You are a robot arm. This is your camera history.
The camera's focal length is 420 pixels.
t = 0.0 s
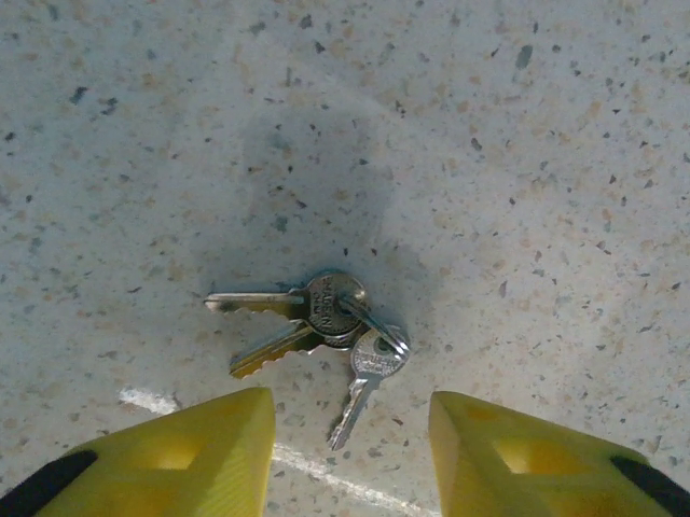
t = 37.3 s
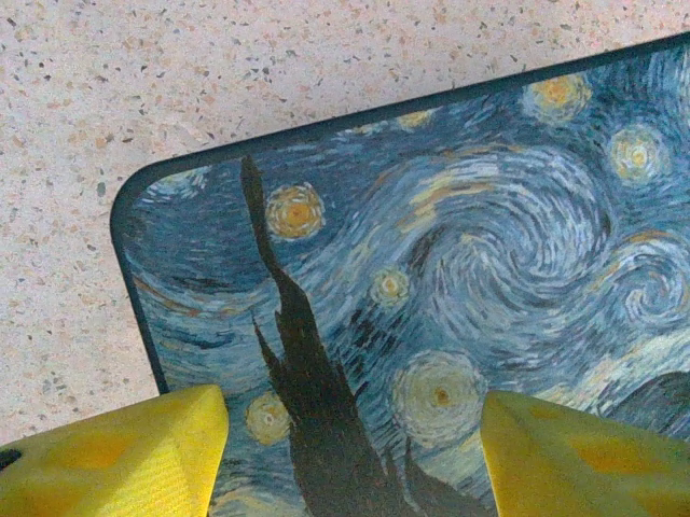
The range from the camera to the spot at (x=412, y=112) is 10 cm.
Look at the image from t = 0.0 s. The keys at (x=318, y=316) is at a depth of 11 cm.
